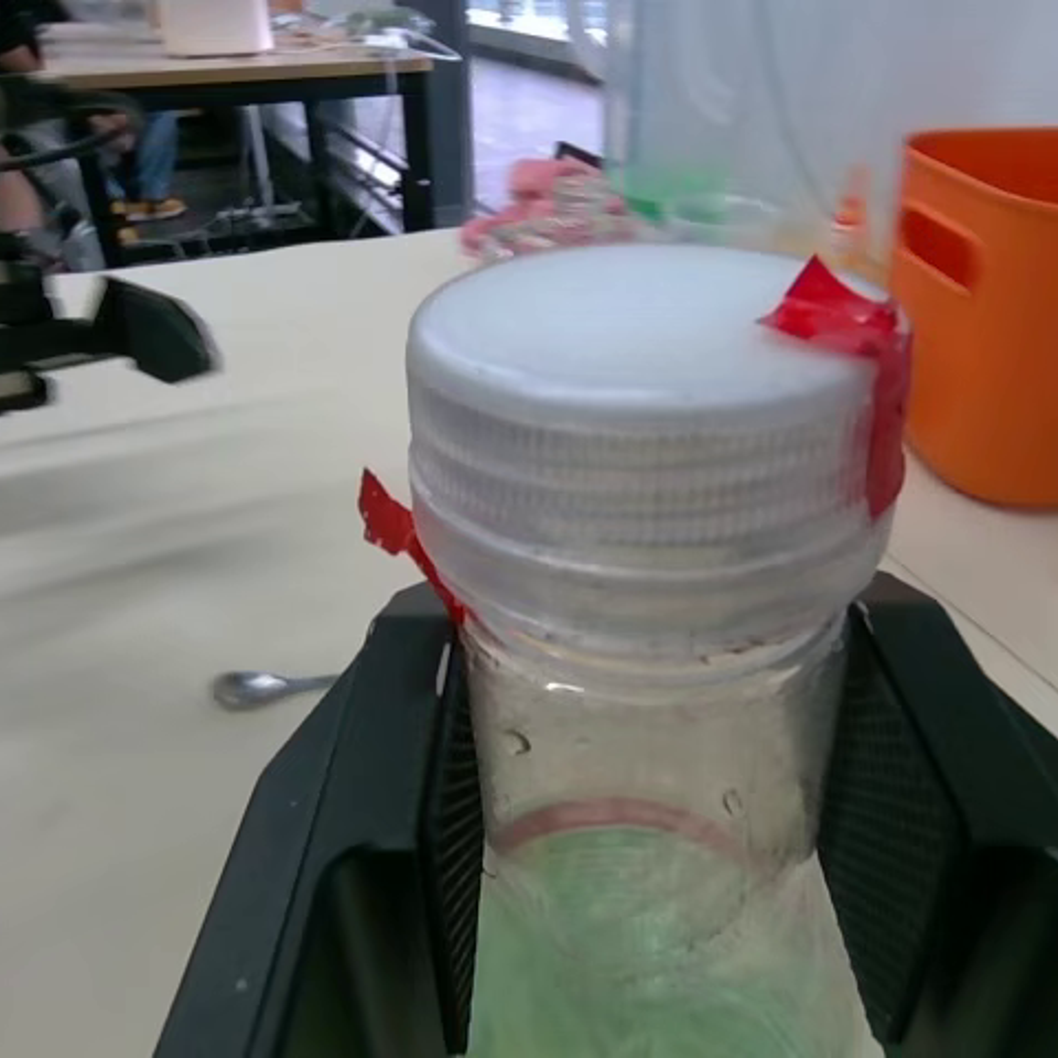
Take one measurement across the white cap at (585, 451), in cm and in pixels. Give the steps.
Actual size ≈ 3.4 cm
Opposite edges: (410, 459), (866, 440)
Size in the image = sqrt((866 - 410)^2 + (459 - 440)^2) = 456 px
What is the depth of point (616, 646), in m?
0.064
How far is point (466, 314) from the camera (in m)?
0.069
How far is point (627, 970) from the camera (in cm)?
8.7
